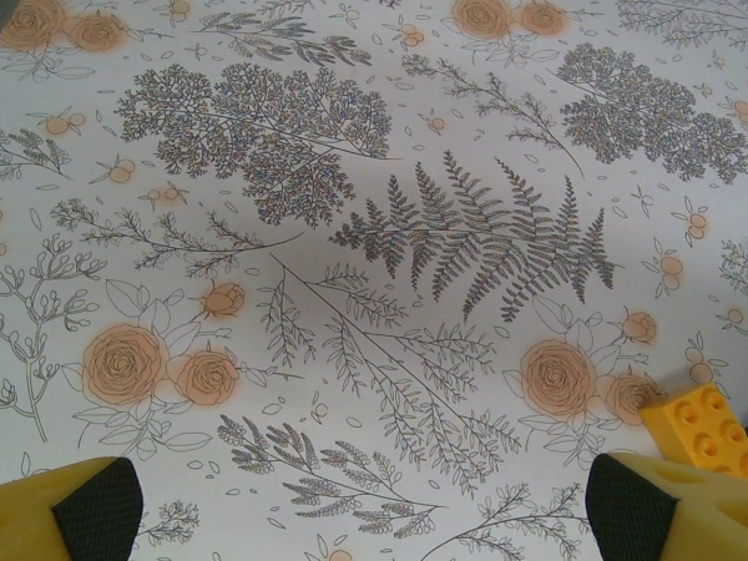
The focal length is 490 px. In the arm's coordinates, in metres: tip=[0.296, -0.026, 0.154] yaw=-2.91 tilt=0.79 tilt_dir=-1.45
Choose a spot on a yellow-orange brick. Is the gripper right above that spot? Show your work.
Yellow-orange brick: pixel (702, 428)
Where the gripper would land: (328, 473)
Gap right in the image ≈ 0.175 m
Gap up in the image ≈ 0.018 m
Image right, in the arm's axes = (cos(yaw), sin(yaw)) = (cos(-2.91), sin(-2.91)) = (-0.973, -0.230)
Image up, in the arm's axes = (-sin(yaw), cos(yaw)) = (0.230, -0.973)
Move = gap right × image right + gap up × image up = 0.175 × (-0.973, -0.230) + 0.018 × (0.230, -0.973) = (-0.166, -0.058) m
Goal = tip + move = (0.296, -0.026) + (-0.166, -0.058) = (0.130, -0.084) m
Distance to move = √((-0.166)² + (-0.058)²) = 0.176 m
Lined up (within 0.02 m)? 0.176 ≥ 0.02, so no
